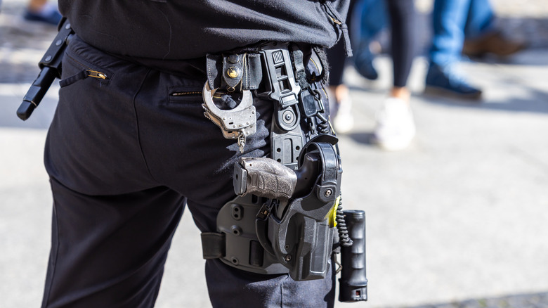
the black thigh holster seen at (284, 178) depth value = 1.29 m
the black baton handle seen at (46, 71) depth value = 1.55 m
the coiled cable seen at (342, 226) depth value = 1.40 m
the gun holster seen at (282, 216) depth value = 1.32 m
